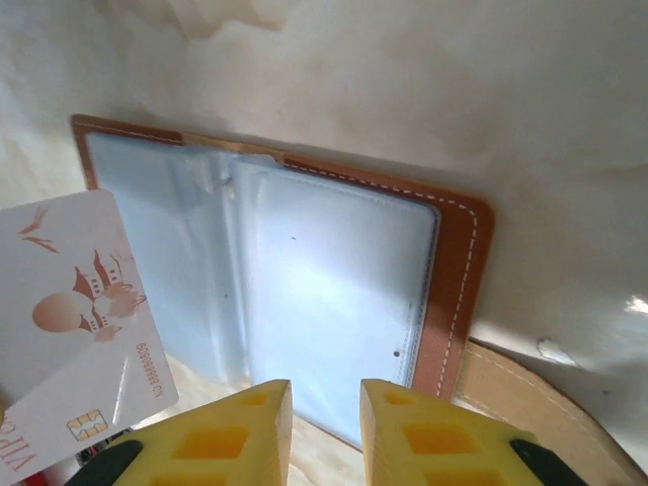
The lateral shift required before the jaws line up with the card at (x=86, y=374) is 70 mm left.
The arm brings its fingertips to the wallet at (x=325, y=275) by translating the gripper 0 mm left, 16 mm up and 30 mm forward.
Ignoring sideways offset, the card at (x=86, y=374) is ahead of the fingertips along the gripper's pointing direction by 19 mm.
